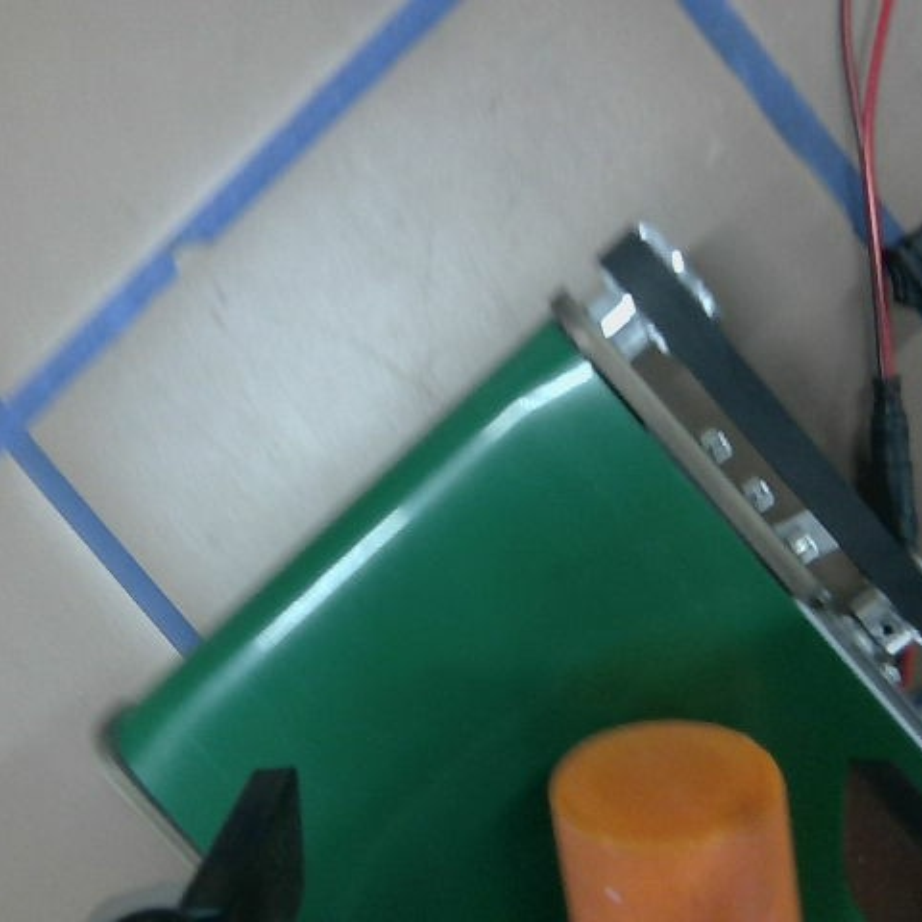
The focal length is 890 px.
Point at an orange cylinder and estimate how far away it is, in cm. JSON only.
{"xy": [671, 807], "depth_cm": 16.9}
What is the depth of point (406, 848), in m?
0.209
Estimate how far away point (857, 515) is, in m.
0.203
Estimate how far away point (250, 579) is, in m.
0.282
